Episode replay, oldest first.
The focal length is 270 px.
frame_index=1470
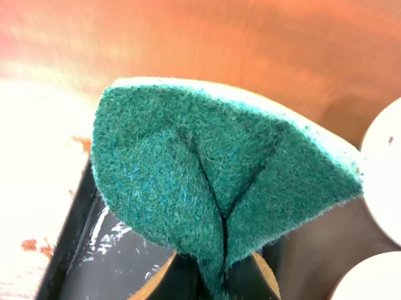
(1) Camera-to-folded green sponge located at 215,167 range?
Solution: 0.075 m
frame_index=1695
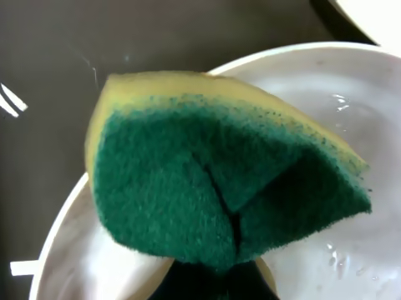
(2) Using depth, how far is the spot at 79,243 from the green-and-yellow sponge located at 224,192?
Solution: 0.060 m
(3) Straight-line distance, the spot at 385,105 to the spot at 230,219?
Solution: 0.077 m
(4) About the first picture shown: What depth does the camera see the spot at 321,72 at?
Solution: 0.348 m
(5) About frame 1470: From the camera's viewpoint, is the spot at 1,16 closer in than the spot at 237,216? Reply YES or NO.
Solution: NO
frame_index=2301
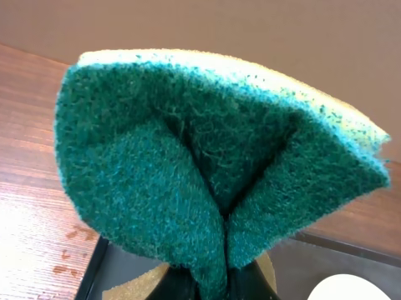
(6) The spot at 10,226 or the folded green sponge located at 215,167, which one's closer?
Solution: The folded green sponge located at 215,167
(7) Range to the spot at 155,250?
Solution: 0.069 m
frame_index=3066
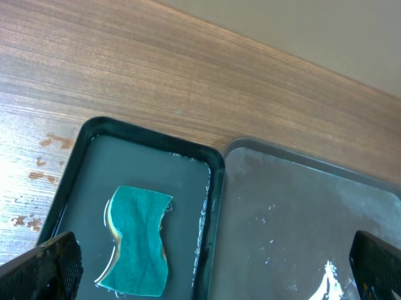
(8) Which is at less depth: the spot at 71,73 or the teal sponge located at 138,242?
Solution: The teal sponge located at 138,242
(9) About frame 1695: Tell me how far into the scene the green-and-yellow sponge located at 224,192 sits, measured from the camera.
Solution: 0.060 m
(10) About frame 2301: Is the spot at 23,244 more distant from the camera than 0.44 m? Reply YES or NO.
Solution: NO
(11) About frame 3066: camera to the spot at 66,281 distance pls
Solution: 0.089 m
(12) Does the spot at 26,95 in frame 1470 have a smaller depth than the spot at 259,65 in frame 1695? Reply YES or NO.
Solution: NO
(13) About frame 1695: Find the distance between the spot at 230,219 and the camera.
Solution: 0.063 m
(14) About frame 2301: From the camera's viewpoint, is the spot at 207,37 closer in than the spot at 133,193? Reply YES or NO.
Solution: NO
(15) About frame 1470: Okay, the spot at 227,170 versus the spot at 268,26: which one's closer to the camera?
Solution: The spot at 227,170
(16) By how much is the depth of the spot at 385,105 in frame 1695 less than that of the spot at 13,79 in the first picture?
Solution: 0.200 m
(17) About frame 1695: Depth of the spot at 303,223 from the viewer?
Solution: 0.061 m
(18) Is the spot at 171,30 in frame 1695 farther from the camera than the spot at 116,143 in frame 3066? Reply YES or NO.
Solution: NO
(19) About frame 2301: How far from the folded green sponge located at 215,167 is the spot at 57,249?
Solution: 0.363 m
